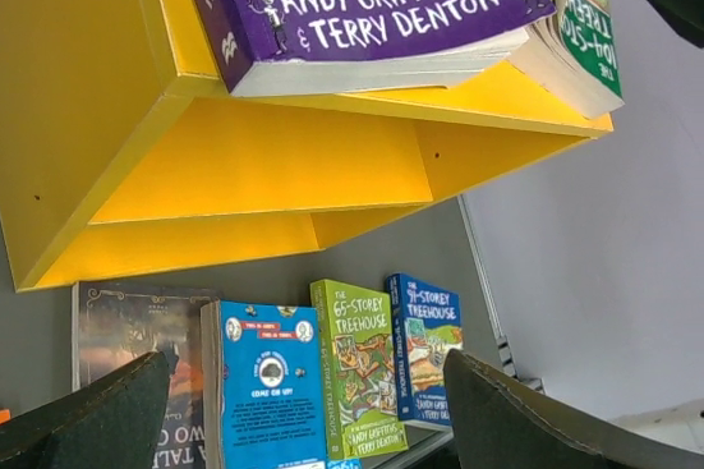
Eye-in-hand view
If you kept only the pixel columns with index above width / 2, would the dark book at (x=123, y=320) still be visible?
no
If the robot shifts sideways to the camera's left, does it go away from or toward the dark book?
toward
